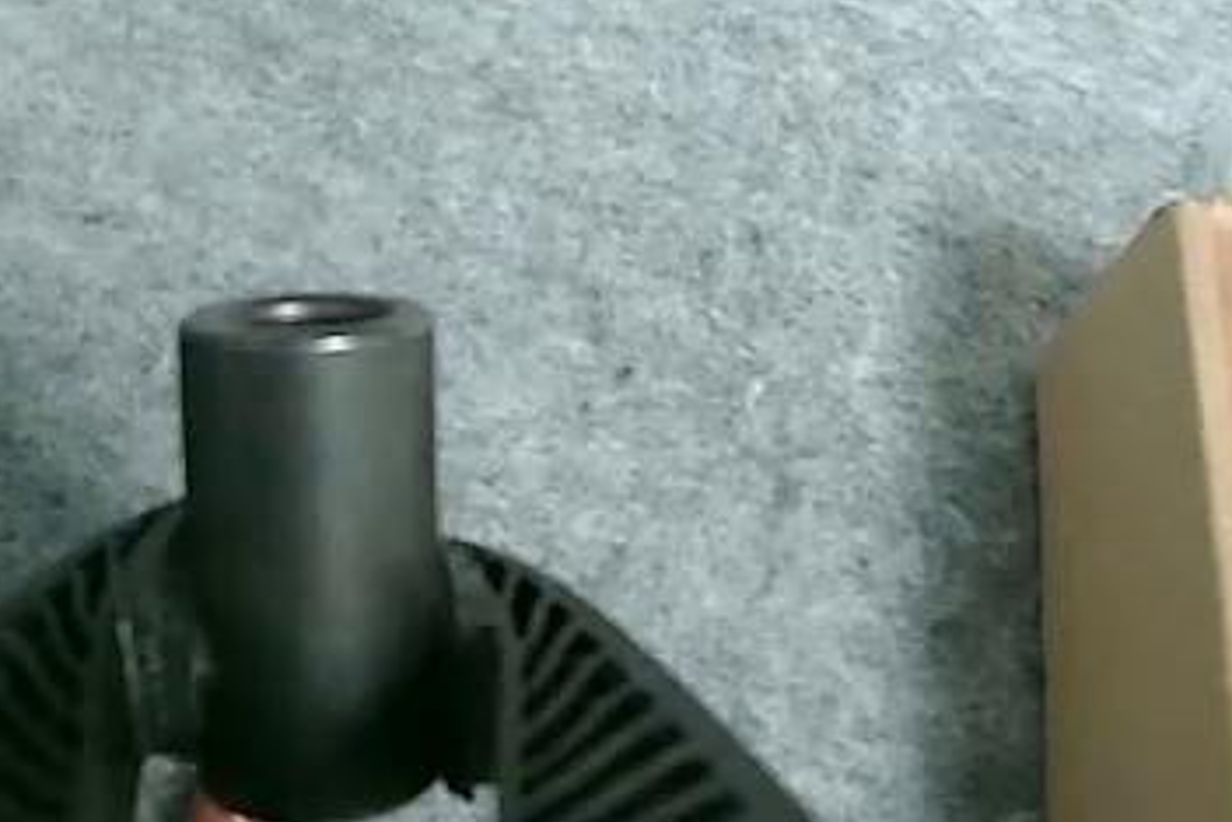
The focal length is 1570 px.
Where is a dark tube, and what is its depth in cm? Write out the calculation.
Location: (313, 561)
Edge pixels: (180, 567), (438, 550)
Size in the image = sqrt((438 - 180)^2 + (567 - 550)^2) = 259 px
Actual size ≈ 1.9 cm
Depth = focal length * actual size / size in the image = 1570 * 1.9 / 259 = 11.5 cm
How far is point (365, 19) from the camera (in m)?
0.260
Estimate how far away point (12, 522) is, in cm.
18.9
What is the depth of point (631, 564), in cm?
20.7
